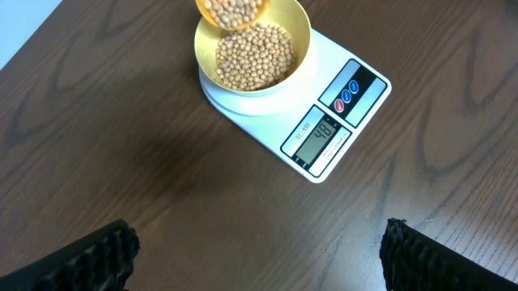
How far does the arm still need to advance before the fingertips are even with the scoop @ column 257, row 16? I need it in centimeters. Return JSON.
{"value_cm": 22.6}
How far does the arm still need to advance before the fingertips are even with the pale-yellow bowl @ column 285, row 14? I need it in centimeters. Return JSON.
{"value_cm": 24.8}
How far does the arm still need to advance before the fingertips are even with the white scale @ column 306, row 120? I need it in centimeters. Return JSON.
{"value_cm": 21.4}
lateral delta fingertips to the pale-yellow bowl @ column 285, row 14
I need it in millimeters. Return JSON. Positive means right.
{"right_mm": 27}
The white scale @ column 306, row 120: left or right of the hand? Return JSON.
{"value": "right"}
